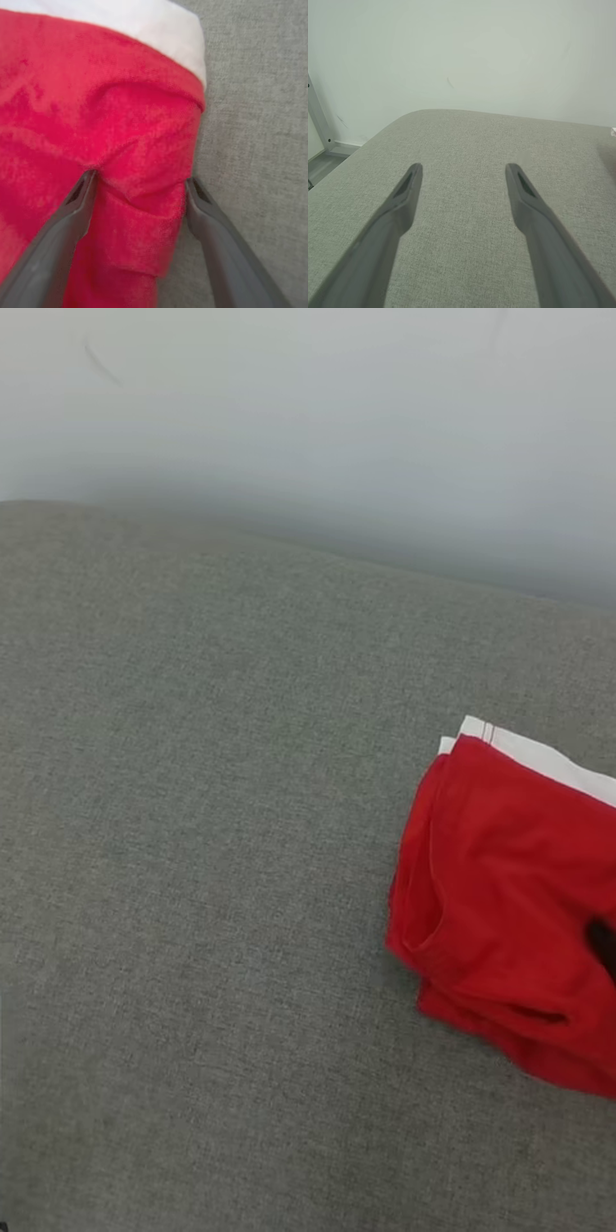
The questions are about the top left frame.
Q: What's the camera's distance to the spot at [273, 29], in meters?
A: Roughly 0.097 m
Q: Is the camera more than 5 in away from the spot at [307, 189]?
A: No
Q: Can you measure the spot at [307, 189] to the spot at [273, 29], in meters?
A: Roughly 0.073 m
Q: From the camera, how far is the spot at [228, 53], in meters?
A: Roughly 0.101 m
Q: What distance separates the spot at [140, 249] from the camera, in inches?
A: Roughly 3.4 in
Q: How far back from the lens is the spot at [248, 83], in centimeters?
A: Roughly 9.5 cm
